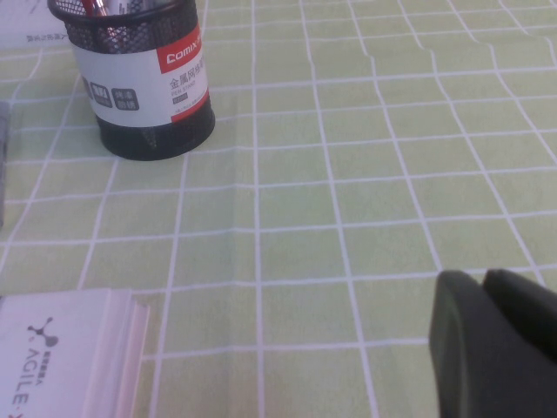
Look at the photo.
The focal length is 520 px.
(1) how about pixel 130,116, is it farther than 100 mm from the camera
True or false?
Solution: true
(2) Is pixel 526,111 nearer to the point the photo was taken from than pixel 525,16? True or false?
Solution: true
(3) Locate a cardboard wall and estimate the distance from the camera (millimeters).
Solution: not in the image
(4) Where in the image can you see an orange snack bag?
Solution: no orange snack bag visible
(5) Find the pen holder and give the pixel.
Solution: 144,83
